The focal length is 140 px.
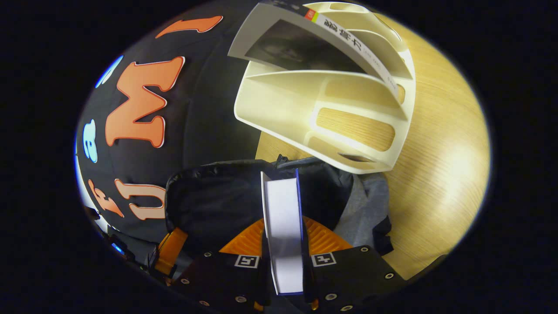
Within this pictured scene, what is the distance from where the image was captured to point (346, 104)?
0.23 metres

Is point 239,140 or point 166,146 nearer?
point 166,146

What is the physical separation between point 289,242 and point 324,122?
0.849 ft

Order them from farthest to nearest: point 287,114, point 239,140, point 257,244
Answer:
point 239,140, point 287,114, point 257,244

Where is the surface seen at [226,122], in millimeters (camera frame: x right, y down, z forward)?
(-206, -166, 492)

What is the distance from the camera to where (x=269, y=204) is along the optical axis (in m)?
0.12

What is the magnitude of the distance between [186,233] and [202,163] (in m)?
0.43

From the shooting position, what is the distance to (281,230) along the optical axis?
0.11 m

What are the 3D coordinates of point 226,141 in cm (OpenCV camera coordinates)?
(-21.6, -9.0, 53.2)

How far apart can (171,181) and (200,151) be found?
0.41 metres

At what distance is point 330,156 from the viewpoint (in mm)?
115

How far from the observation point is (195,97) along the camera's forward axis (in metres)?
0.37

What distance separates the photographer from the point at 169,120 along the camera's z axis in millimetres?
352

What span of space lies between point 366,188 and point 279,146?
354mm

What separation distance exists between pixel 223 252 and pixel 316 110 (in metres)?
0.32

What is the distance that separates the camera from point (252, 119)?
22.0 centimetres

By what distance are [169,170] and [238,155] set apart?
320 mm

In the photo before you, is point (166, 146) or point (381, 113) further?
point (166, 146)

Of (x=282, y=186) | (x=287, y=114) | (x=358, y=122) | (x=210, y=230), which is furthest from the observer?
(x=287, y=114)

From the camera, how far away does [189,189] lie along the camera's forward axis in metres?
0.15

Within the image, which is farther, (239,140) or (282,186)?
(239,140)

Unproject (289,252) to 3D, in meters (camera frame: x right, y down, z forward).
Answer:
(0.008, 0.093, 0.100)

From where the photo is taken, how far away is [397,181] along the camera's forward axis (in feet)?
0.50
